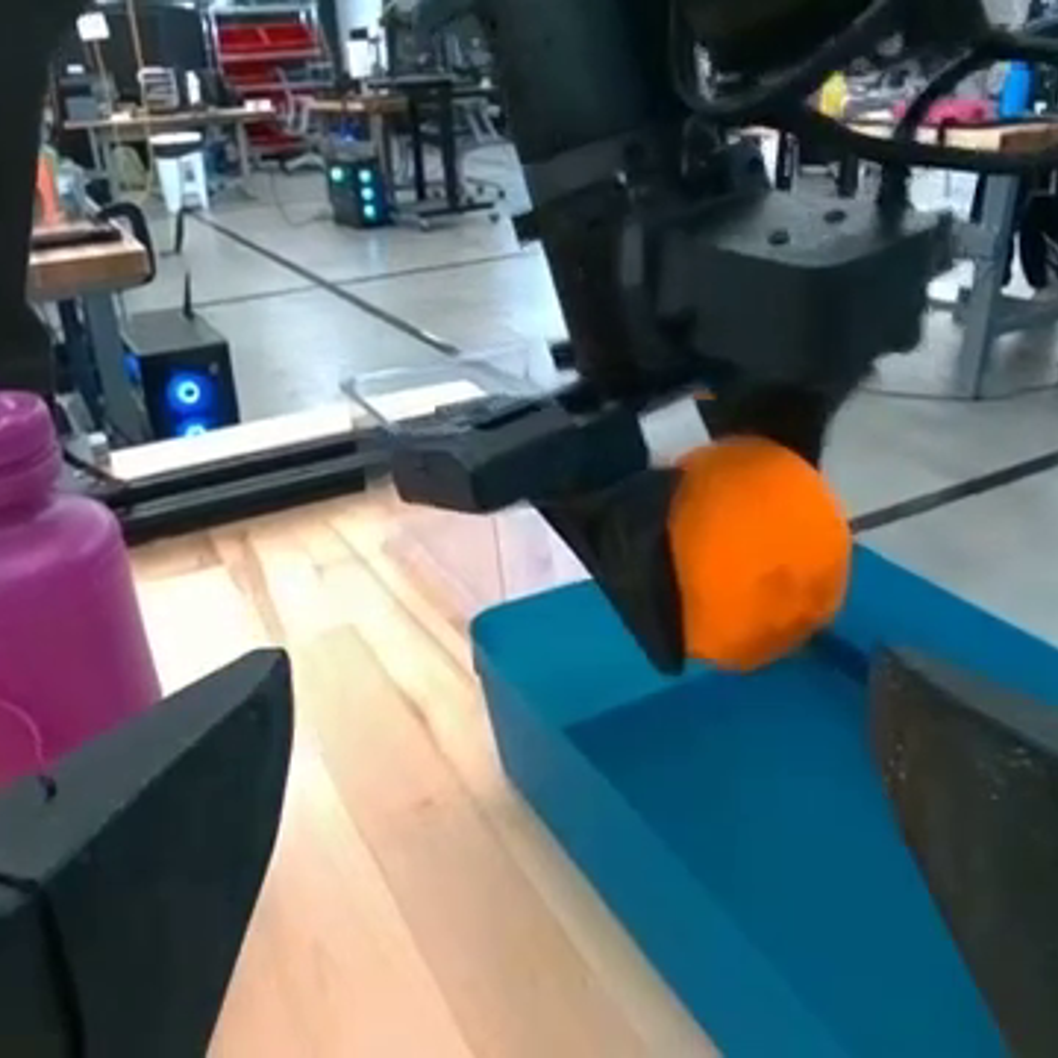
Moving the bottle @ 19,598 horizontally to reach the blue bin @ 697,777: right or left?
right
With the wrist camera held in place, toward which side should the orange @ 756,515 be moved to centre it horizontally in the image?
left
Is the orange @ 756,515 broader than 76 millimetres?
nope
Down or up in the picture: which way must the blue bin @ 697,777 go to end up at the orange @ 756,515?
up
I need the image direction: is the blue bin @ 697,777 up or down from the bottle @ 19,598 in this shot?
down
